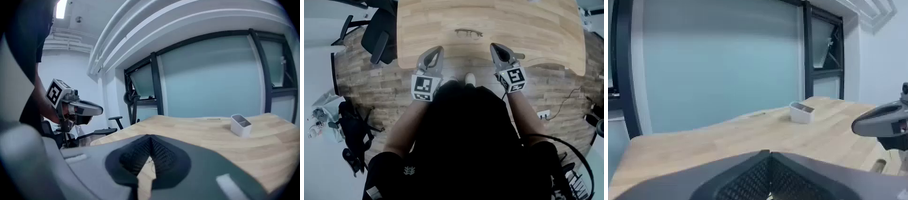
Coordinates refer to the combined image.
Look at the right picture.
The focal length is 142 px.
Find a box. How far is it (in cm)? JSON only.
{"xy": [802, 111], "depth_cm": 73.7}
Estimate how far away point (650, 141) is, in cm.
53.5
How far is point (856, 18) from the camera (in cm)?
215.9
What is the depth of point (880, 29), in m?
2.46
